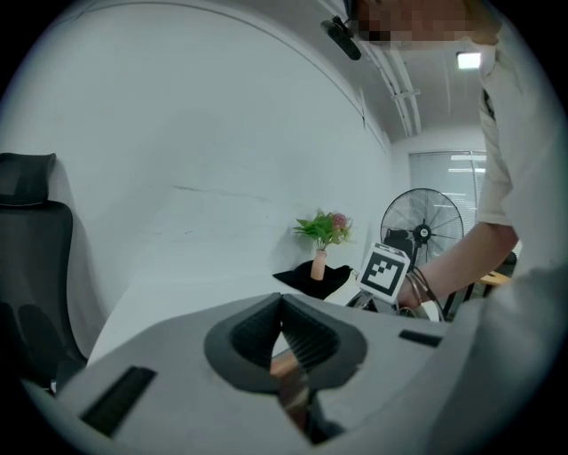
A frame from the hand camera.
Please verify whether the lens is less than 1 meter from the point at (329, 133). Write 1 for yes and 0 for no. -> 1
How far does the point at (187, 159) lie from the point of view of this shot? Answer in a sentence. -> The estimated depth of the point at (187, 159) from the camera is 0.333 meters.
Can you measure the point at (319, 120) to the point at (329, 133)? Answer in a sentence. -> The distance from the point at (319, 120) to the point at (329, 133) is 0.112 meters.
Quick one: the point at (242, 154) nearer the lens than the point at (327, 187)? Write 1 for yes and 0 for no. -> 1
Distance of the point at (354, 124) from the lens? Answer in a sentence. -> The range from the camera to the point at (354, 124) is 0.934 meters.
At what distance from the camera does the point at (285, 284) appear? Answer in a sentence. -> The depth at the point at (285, 284) is 0.492 meters.
